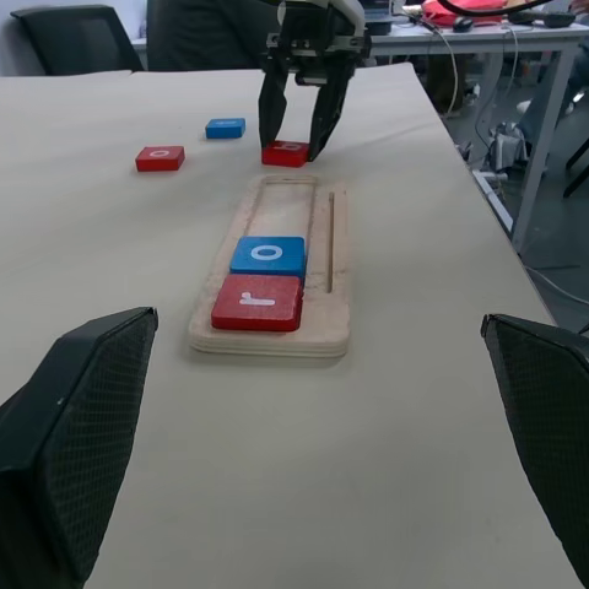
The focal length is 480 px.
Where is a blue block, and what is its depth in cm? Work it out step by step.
Location: (226, 129)
Edge pixels: (205, 128), (244, 128)
Size in pixels = 244 - 205 = 39 px
True size ~ 3.3 cm
Depth = focal length * true size / size in pixels = 480 * 3.3 / 39 = 40.6 cm
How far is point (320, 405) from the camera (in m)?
0.160
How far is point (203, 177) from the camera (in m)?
0.336
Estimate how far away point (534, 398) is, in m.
0.083
